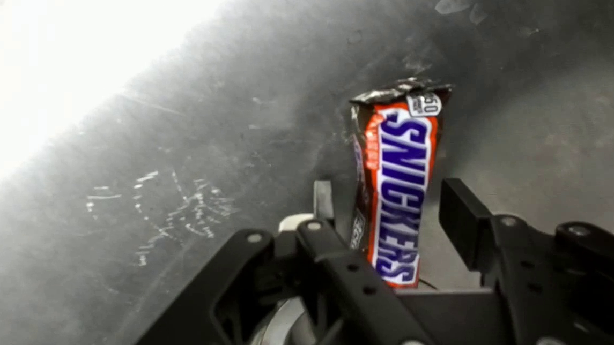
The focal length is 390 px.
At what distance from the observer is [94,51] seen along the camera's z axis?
0.500 feet

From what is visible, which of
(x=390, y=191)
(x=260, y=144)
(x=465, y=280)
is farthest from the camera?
(x=465, y=280)

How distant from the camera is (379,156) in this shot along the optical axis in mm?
141

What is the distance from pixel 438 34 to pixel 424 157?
0.050m

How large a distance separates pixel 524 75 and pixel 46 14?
18.8 centimetres

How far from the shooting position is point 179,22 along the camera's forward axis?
0.490ft

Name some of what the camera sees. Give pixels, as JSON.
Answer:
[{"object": "curved shiny metal band", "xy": [278, 325]}]

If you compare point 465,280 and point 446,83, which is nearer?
point 446,83

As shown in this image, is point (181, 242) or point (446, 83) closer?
point (446, 83)

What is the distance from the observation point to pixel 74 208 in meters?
0.174

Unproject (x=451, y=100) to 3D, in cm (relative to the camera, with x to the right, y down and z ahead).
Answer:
(6.0, -3.0, 16.1)

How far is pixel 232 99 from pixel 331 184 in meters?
0.056

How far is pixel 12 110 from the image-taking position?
159 mm

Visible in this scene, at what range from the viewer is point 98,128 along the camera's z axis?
162mm

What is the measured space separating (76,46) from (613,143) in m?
0.225

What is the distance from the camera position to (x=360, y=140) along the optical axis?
14.6 centimetres

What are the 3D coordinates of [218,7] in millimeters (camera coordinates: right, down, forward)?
(-34, -63, 148)

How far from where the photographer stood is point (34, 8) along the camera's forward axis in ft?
0.482
